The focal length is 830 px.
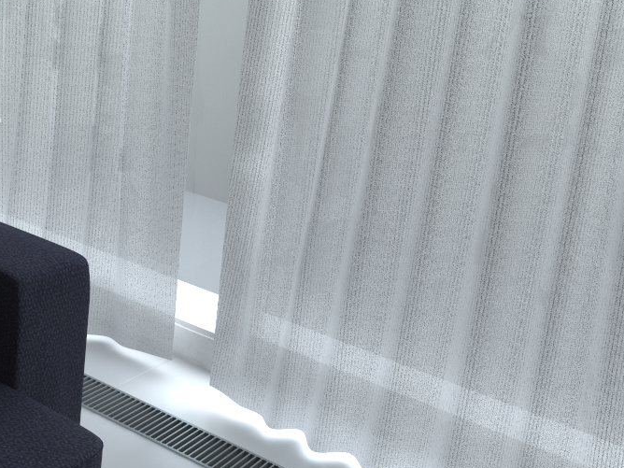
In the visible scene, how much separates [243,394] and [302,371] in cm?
18

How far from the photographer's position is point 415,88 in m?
1.68

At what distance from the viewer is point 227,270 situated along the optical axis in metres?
2.04

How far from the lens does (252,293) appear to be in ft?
6.51

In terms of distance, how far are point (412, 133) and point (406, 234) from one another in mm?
222

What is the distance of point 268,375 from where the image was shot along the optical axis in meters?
2.06

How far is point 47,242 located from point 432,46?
0.87m

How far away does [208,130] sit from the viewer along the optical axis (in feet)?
7.17

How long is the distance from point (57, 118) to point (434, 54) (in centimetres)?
113

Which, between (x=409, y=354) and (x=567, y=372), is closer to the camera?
(x=567, y=372)

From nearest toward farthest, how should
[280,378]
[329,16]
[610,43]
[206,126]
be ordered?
[610,43] < [329,16] < [280,378] < [206,126]

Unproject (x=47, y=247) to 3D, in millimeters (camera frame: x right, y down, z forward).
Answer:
(-511, 22, 1653)

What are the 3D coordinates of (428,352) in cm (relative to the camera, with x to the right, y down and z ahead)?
(25, 25, 181)

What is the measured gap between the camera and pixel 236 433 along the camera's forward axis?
2.04 meters

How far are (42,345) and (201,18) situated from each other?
948 millimetres

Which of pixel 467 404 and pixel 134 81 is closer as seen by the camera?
pixel 467 404

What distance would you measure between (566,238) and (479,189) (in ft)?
0.70

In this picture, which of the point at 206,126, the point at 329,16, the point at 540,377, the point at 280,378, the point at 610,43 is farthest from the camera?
the point at 206,126

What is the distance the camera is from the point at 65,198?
2.36 metres

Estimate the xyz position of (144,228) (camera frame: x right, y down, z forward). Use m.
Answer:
(-0.44, -0.02, 2.23)

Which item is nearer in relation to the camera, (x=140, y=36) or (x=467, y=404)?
(x=467, y=404)

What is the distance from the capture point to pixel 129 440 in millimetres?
1973

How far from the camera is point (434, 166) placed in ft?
5.49
